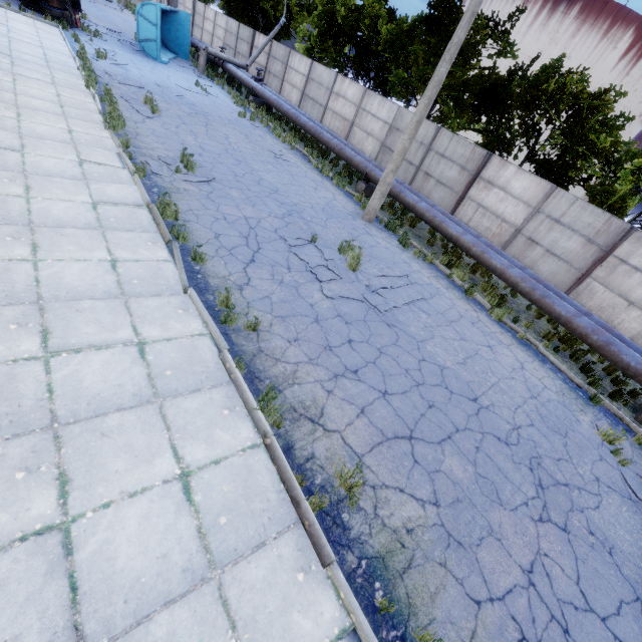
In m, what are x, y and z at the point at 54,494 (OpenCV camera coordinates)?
(-2.47, 1.60, 2.97)

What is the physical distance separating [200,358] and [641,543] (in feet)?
25.6

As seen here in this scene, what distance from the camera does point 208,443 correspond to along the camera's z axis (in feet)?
12.6

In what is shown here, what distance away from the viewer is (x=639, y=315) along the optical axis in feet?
34.1

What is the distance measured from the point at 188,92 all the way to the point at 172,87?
0.83 m

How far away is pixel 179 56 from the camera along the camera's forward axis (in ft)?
80.9

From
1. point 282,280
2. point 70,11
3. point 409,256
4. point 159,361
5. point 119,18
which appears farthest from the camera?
point 119,18

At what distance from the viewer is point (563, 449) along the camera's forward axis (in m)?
6.42

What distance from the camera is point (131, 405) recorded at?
384 cm

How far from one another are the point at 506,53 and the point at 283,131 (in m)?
12.2

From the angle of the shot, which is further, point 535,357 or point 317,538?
point 535,357

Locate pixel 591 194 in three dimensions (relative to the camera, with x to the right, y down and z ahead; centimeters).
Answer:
(1009, -473, 1198)

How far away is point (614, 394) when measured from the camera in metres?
8.92

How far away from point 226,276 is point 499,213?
39.8 ft

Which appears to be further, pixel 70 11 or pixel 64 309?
pixel 70 11

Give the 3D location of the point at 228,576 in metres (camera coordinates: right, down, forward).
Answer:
(-0.87, 2.39, 3.01)

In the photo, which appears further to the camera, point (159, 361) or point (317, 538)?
point (159, 361)

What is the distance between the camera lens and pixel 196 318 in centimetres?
528

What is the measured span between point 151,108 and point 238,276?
33.5 ft

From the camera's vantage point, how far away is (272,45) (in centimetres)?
2380

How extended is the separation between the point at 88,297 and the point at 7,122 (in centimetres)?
660

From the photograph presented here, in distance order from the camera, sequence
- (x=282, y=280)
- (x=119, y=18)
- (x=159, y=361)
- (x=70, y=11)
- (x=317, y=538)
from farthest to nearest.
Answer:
(x=119, y=18)
(x=70, y=11)
(x=282, y=280)
(x=159, y=361)
(x=317, y=538)

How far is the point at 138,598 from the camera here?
8.80ft
